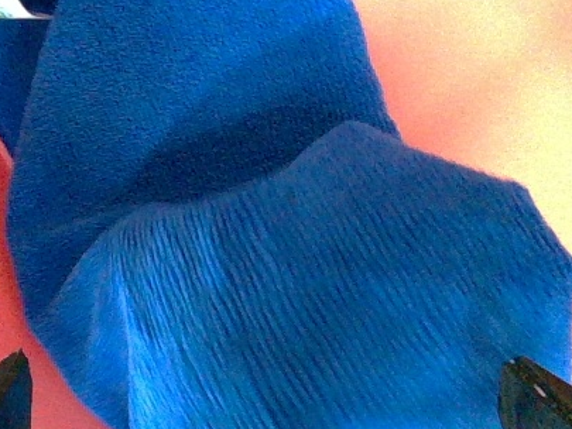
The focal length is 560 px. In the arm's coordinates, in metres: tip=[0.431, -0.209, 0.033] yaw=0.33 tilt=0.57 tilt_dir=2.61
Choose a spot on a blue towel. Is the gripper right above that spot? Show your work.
Blue towel: pixel (293, 323)
Where the gripper would land: (273, 351)
Offset right in the image ≈ 0.003 m
Offset up in the image ≈ 0.005 m
Image right, in the arm's axes = (cos(yaw), sin(yaw)) = (cos(0.33), sin(0.33)) = (0.946, 0.324)
Image up, in the arm's axes = (-sin(yaw), cos(yaw)) = (-0.324, 0.946)
Move = offset right · image right + offset up · image up = 0.003 · (0.946, 0.324) + 0.005 · (-0.324, 0.946) = (0.001, 0.006) m
Target = tip + move = (0.431, -0.209) + (0.001, 0.006) = (0.432, -0.203) m
Distance to move = √(0.001² + 0.006²) = 0.006 m
Lined up (within 0.02 m)? 0.006 < 0.02, so yes
